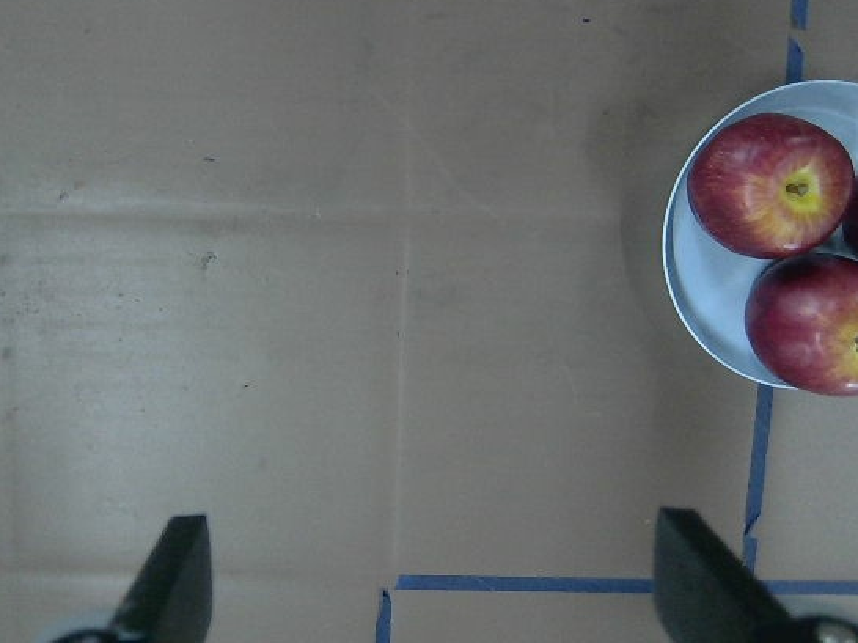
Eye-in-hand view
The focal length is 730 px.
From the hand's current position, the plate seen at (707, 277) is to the right.
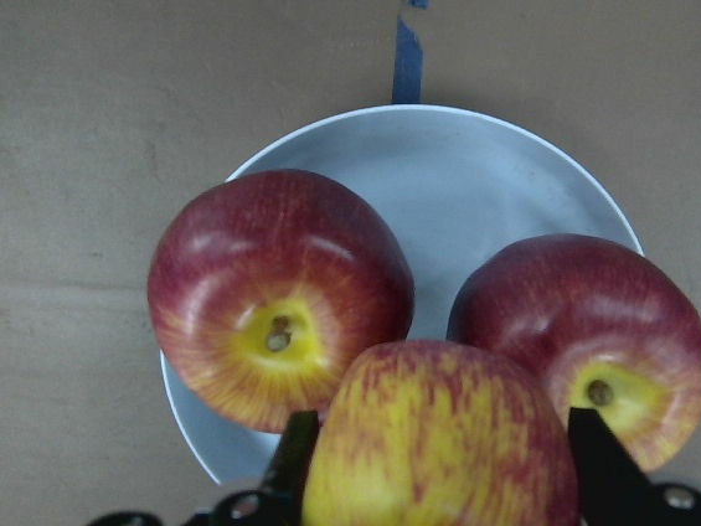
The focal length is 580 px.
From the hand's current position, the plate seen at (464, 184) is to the right.
